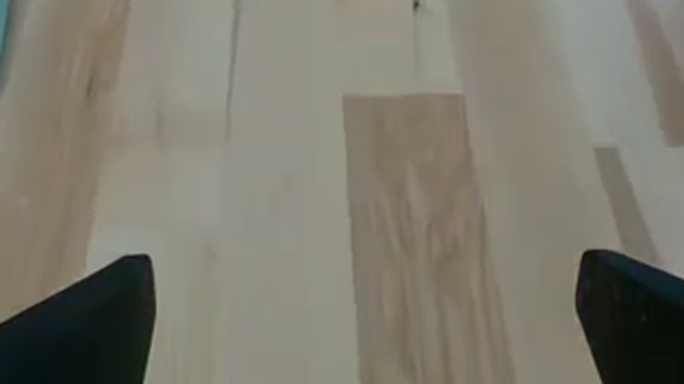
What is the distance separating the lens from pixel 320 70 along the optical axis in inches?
10.86

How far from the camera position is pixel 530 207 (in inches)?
9.69

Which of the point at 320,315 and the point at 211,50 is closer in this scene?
the point at 320,315

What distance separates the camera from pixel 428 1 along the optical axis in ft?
0.981

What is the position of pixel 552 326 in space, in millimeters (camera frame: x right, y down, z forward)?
(65, 41, 223)

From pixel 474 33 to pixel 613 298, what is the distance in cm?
20.7

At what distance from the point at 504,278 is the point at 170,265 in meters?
0.108

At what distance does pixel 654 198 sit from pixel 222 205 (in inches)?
5.90

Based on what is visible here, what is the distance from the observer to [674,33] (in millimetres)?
295

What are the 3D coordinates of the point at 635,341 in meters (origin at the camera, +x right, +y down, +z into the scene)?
(0.038, 0.019, 0.094)

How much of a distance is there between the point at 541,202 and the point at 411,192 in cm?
4.5

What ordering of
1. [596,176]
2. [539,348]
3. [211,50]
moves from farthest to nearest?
[211,50], [596,176], [539,348]

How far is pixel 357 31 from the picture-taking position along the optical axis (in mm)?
288

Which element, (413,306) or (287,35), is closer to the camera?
(413,306)

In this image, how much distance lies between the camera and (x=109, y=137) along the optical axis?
9.99 inches

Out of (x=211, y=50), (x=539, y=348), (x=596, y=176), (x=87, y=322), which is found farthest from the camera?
(x=211, y=50)

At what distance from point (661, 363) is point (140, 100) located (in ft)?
0.714

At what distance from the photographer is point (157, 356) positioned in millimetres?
212

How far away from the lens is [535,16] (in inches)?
11.68

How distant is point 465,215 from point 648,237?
6.1cm

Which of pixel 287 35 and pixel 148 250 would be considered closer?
pixel 148 250

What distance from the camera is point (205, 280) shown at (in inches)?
8.88

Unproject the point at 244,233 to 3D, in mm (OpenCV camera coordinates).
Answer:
(-33, 14, 235)
